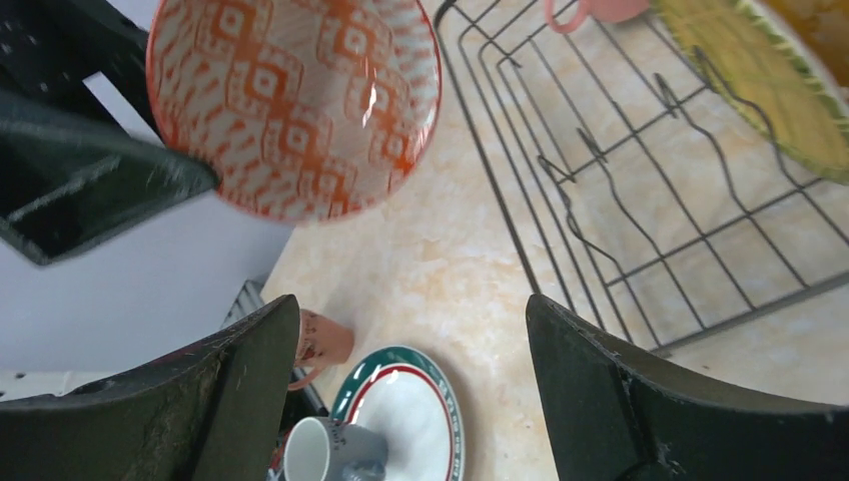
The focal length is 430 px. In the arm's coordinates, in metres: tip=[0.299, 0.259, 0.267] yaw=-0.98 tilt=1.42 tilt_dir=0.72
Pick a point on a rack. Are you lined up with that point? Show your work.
Rack: at (676, 229)
Spot straight below the gripper: (639, 397)
Offset right in the picture ≈ 0.057 m
Offset up in the picture ≈ 0.119 m
Picture right, in the arm's axes = (cos(yaw), sin(yaw)) = (cos(-0.98), sin(-0.98)) = (0.557, -0.830)
Picture up, in the arm's axes = (-sin(yaw), cos(yaw)) = (0.830, 0.557)
Move = offset right × picture right + offset up × picture up = 0.057 × (0.557, -0.830) + 0.119 × (0.830, 0.557) = (0.131, 0.019) m
New position = tip + move = (0.299, 0.259) + (0.131, 0.019) = (0.430, 0.278) m
Distance to move = √(0.131² + 0.019²) = 0.132 m
Lined up (within 0.02 m)? 0.132 ≥ 0.02, so no
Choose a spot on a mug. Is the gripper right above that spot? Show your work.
Mug: at (325, 343)
Spot straight below the gripper: (639, 397)
Offset right in the picture ≈ -0.326 m
Offset up in the picture ≈ 0.092 m
Picture right, in the arm's axes = (cos(yaw), sin(yaw)) = (cos(-0.98), sin(-0.98)) = (0.557, -0.830)
Picture up, in the arm's axes = (-sin(yaw), cos(yaw)) = (0.830, 0.557)
Move = offset right × picture right + offset up × picture up = -0.326 × (0.557, -0.830) + 0.092 × (0.830, 0.557) = (-0.105, 0.322) m
New position = tip + move = (0.299, 0.259) + (-0.105, 0.322) = (0.194, 0.581) m
Distance to move = √((-0.105)² + 0.322²) = 0.339 m
Lined up (within 0.02 m)? 0.339 ≥ 0.02, so no
